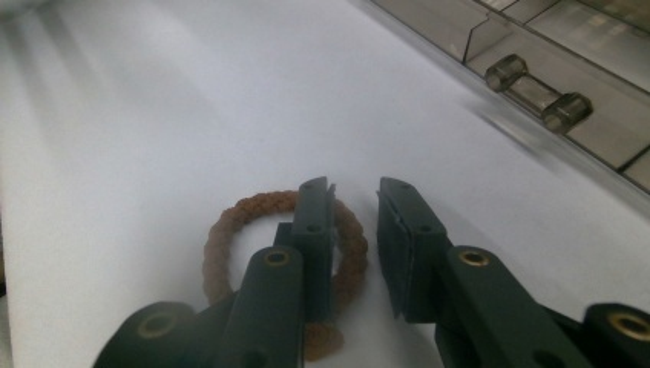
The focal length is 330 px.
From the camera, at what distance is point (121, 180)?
0.14 m

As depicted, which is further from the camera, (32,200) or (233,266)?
(32,200)

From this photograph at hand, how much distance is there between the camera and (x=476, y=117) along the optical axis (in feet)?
0.44

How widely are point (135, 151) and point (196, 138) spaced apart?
0.095 ft

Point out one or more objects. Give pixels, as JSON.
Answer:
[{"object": "brown braided ring", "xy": [218, 253]}]

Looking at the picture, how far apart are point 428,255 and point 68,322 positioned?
0.12m

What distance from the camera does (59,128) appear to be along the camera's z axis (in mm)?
164

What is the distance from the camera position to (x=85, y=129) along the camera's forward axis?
16.1 cm

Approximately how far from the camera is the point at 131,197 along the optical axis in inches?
5.39

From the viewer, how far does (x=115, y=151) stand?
0.15 m

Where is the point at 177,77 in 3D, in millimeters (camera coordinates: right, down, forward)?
(-76, -54, 170)

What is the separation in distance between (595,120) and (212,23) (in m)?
0.19

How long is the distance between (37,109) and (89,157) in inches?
2.20

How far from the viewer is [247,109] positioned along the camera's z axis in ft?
0.50

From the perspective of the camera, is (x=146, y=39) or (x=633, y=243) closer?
(x=633, y=243)

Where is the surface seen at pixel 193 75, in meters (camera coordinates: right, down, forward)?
(-0.066, -0.055, 0.169)

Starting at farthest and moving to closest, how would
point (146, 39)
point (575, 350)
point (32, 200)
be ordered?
point (146, 39) → point (32, 200) → point (575, 350)

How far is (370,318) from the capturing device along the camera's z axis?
0.335 ft
